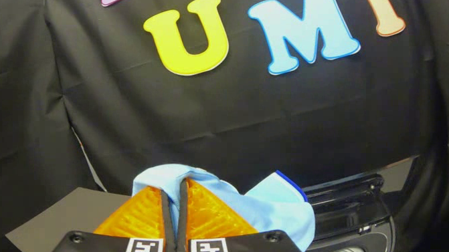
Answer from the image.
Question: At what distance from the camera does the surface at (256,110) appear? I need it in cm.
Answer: Around 81.3 centimetres.

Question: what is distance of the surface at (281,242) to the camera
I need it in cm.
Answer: It's 7.5 centimetres away.

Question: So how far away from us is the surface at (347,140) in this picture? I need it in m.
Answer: About 0.800 metres from the camera.

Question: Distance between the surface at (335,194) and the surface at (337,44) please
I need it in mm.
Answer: It comes to 605 millimetres.

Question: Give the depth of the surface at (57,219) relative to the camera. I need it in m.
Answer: Looks like 0.347 metres.

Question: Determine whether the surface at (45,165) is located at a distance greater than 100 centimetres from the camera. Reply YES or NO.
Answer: NO.

